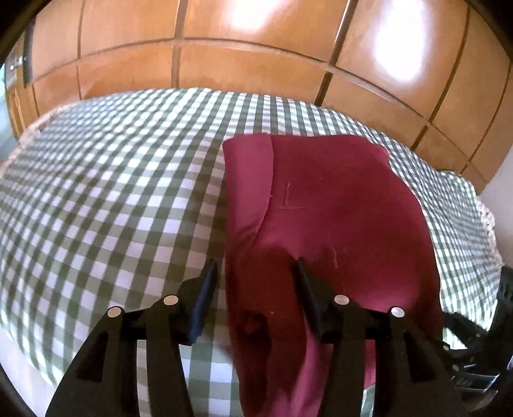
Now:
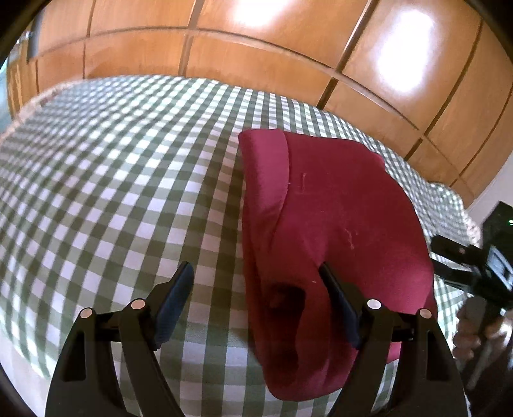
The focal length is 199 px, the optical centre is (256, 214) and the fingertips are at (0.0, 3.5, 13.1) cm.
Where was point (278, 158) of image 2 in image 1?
[261, 167]
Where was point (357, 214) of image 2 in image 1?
[348, 218]
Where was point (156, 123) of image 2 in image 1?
[147, 139]
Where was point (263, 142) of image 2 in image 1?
[245, 150]
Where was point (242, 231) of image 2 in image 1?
[226, 246]
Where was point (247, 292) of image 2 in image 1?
[228, 309]
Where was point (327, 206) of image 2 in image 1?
[315, 213]
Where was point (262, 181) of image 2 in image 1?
[242, 192]
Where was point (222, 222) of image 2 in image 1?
[209, 237]
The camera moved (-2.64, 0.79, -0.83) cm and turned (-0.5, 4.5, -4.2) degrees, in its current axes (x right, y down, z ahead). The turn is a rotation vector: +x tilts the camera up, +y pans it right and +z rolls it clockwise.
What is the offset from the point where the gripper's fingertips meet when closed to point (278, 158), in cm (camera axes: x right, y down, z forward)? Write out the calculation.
In image 1: (261, 167)
Lens distortion: small
Corrected for the turn = (261, 167) rotated by (0.5, -4.5, 4.2) degrees = (249, 165)
Shift in x = 249 - 278 = -29 px
Pixels from centre = 249 - 256 = -7 px
Depth = (focal length * move right - pixels from centre * move ahead) / shift = (199 * (-2.64) - (-7) * (-0.83)) / (-29) = (-525.36 - 5.81) / (-29) = -531.17 / (-29) = 18.3 cm
Right of the camera: about 2.1 cm
Down from the camera: about -5.3 cm
From the fingertips = (right, down, depth) - fingertips = (2.1, -5.3, 18.3) - (0.0, 3.5, 13.1) = (2.1, -8.8, 5.2) cm
Between the fingers? no
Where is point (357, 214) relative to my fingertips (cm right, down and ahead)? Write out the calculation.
In image 1: (348, 218)
Lens distortion: too large to triangulate
Estimated depth: about 15.3 cm
Right of the camera: about 8.6 cm
Down from the camera: about 0.0 cm
From the fingertips = (right, down, depth) - fingertips = (8.6, 0.0, 15.3) - (0.0, 3.5, 13.1) = (8.6, -3.5, 2.2) cm
Between the fingers? no
